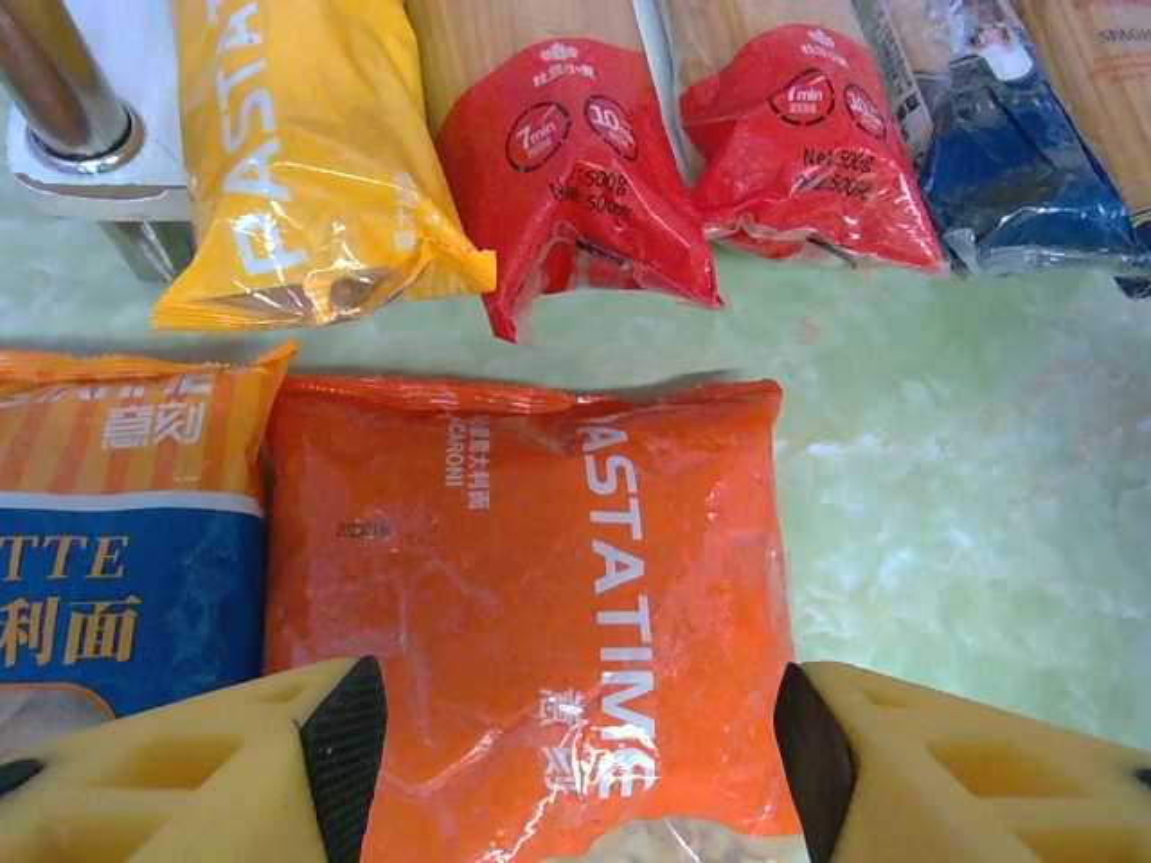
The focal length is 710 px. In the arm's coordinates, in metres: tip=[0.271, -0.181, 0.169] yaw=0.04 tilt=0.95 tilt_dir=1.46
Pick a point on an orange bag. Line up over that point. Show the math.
Orange bag: pixel (542, 596)
Going straight down, the gripper lands at: (503, 698)
Gap right in the picture ≈ 0.009 m
Gap up in the picture ≈ 0.028 m
Picture right, in the arm's axes = (cos(yaw), sin(yaw)) = (cos(0.04), sin(0.04)) = (0.999, 0.040)
Picture up, in the arm's axes = (-sin(yaw), cos(yaw)) = (-0.040, 0.999)
Move = gap right × picture right + gap up × picture up = 0.009 × (0.999, 0.040) + 0.028 × (-0.040, 0.999) = (0.008, 0.028) m
Target = tip + move = (0.271, -0.181) + (0.008, 0.028) = (0.279, -0.153) m
Distance to move = √(0.008² + 0.028²) = 0.029 m
Already lined up (within 0.02 m)? 0.029 ≥ 0.02, so no
